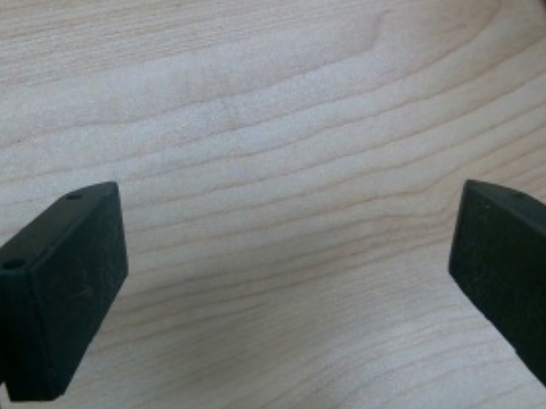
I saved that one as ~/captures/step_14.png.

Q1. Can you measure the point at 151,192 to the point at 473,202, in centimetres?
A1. Approx. 9 cm

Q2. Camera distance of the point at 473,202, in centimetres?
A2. Approx. 10 cm

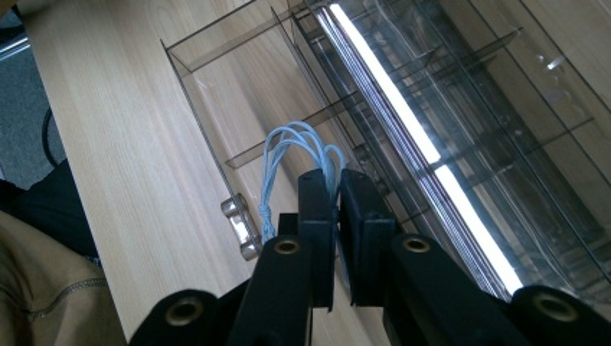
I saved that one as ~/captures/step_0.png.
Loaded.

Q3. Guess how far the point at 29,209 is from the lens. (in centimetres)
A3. Approx. 36 cm

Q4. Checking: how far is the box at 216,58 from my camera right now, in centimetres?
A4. Approx. 28 cm

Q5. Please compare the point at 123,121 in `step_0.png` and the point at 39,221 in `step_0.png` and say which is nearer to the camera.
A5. The point at 123,121 in `step_0.png`

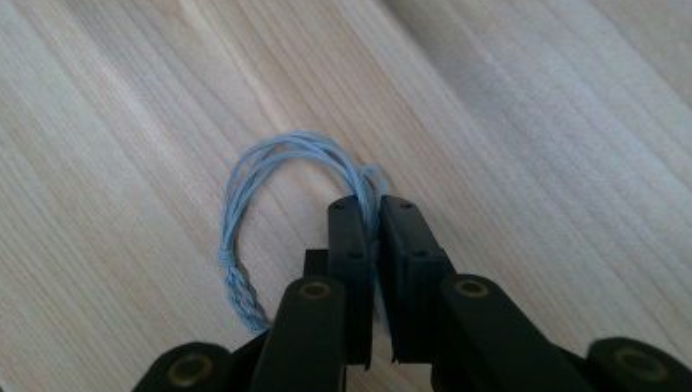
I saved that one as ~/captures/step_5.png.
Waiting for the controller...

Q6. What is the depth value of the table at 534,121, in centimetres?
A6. Approx. 11 cm

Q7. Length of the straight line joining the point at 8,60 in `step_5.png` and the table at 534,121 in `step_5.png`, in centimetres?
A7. Approx. 16 cm

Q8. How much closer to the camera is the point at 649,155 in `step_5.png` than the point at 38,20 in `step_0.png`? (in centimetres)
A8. 20 cm

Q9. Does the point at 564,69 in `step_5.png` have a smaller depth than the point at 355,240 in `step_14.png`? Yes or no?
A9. Yes

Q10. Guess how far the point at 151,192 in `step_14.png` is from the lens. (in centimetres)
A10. Approx. 13 cm

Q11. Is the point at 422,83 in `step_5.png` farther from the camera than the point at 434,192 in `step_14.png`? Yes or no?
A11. No

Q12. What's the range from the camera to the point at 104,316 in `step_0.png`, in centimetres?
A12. Approx. 29 cm

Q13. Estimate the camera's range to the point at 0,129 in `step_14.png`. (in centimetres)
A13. Approx. 13 cm

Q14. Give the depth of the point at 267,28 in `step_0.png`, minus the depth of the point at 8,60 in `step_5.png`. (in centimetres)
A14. 17 cm

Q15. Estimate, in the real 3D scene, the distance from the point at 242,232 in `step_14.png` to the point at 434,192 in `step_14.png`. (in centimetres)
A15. Approx. 7 cm

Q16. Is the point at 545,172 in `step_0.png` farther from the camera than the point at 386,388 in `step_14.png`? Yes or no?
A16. Yes

